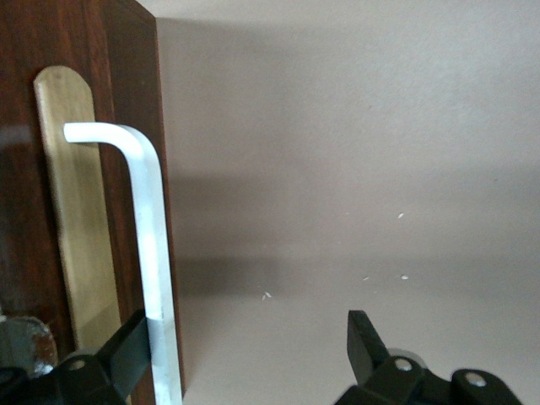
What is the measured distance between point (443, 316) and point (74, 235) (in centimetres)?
28.5

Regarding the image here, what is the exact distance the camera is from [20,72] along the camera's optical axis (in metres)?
0.121

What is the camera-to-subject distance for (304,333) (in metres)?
0.299

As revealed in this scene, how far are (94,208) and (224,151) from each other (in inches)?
5.45

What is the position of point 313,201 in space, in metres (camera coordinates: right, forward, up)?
(0.034, 0.274, 0.004)

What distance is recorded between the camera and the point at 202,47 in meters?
0.259

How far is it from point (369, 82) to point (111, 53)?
179 millimetres

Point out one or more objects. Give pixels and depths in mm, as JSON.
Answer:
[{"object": "handle", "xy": [149, 244], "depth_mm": 130}]

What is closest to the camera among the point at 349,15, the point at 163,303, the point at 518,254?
the point at 163,303

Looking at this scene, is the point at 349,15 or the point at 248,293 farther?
the point at 248,293

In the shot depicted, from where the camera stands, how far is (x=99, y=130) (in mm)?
128

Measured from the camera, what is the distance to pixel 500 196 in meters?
0.256

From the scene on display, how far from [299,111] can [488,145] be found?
0.148 meters

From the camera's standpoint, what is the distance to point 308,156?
0.267 meters

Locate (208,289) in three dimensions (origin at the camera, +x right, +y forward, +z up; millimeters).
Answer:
(-59, 301, -77)

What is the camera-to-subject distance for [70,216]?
0.448 feet

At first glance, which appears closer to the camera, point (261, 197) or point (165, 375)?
point (165, 375)

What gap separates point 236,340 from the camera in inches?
12.14
